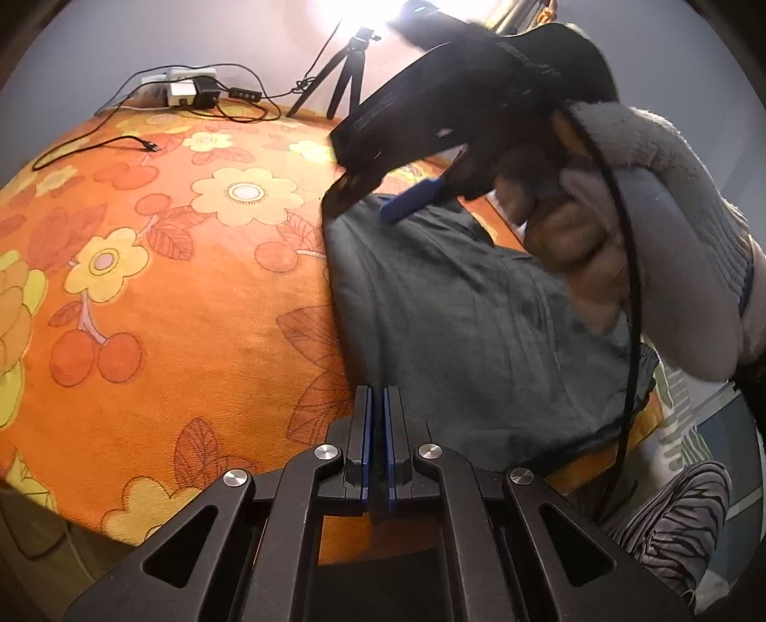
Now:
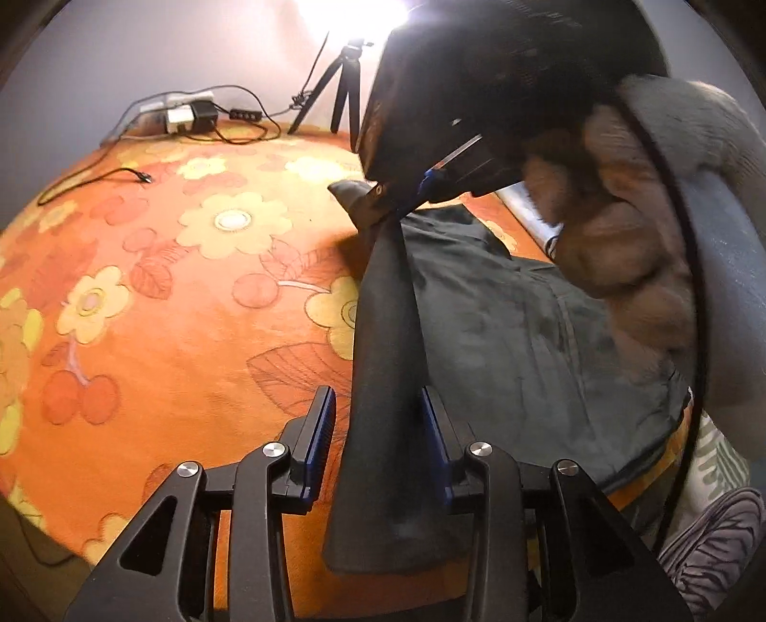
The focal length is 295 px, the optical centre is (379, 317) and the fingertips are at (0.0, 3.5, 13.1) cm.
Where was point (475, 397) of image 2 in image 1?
[472, 362]
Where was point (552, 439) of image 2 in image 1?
[537, 401]
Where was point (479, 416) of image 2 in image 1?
[475, 378]
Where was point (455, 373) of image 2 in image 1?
[453, 340]
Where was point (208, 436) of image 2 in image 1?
[240, 388]
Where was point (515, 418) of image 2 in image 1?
[506, 381]
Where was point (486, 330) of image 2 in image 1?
[477, 307]
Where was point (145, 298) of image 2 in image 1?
[165, 259]
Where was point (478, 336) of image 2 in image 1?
[471, 310]
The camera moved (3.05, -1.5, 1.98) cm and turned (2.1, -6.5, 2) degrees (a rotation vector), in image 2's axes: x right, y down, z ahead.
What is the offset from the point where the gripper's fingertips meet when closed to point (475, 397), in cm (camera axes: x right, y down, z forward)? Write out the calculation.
Match in image 1: (472, 362)
Lens distortion: small
Corrected for the turn = (472, 362) rotated by (-2.1, 6.5, -2) degrees = (513, 371)
Disparity in x = 513 - 475 = 38 px
Pixels from centre = 513 - 379 = 134 px
Depth = (focal length × move right - pixels from centre × move ahead) / disparity = (295 × 3.05 - 134 × 1.98) / 38 = (899.75 - 265.32) / 38 = 634.43 / 38 = 16.7 cm
Right of the camera ≈ 5.8 cm
Down from the camera ≈ 4.9 cm
Offset = (right, down, depth) - fingertips = (5.8, 4.9, 16.7) - (0.0, 3.5, 13.1) = (5.8, 1.4, 3.6) cm
Between the fingers? no
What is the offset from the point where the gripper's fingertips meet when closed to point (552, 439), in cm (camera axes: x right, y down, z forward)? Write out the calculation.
Match in image 1: (537, 401)
Lens distortion: too large to triangulate
Estimated depth ≈ 15.6 cm
Right of the camera ≈ 11.3 cm
Down from the camera ≈ 8.0 cm
Offset = (right, down, depth) - fingertips = (11.3, 8.0, 15.6) - (0.0, 3.5, 13.1) = (11.3, 4.5, 2.5) cm
Between the fingers? no
